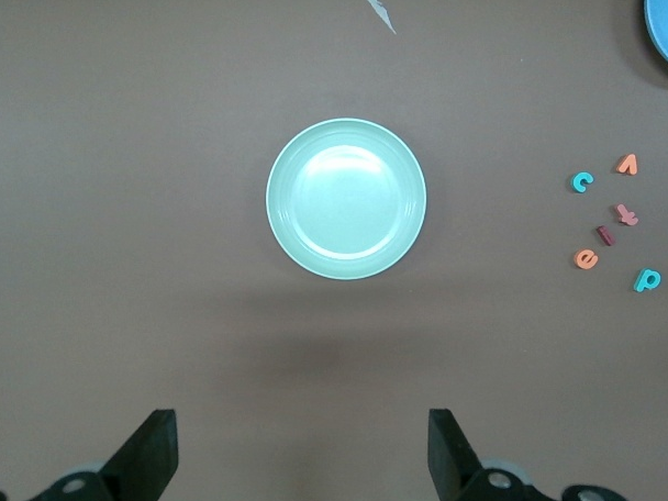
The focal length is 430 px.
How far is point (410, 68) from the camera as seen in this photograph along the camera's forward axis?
52.9 cm

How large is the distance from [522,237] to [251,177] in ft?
1.182

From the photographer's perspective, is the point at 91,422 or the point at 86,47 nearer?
the point at 86,47

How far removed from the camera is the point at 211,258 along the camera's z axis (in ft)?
1.842

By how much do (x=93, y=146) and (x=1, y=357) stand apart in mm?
324

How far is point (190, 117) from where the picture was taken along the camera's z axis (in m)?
0.539

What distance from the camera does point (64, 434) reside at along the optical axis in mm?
595

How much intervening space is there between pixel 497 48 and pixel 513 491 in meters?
0.547

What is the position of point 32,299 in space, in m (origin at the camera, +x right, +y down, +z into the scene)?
(-0.411, 0.067, 0.571)

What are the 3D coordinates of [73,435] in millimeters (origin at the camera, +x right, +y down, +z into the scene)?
(-373, 264, 596)

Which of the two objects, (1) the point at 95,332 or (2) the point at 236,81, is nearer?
(2) the point at 236,81

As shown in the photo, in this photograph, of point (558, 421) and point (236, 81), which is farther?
point (558, 421)

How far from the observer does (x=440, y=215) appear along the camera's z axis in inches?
21.74

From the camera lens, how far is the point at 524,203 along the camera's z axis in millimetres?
549

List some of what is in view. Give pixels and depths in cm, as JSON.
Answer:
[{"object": "green plate", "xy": [346, 199], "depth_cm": 54.4}]

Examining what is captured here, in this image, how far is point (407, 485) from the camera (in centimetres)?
60.0

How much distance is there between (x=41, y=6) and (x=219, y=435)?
23.63 inches

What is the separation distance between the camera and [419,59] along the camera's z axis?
1.730 feet
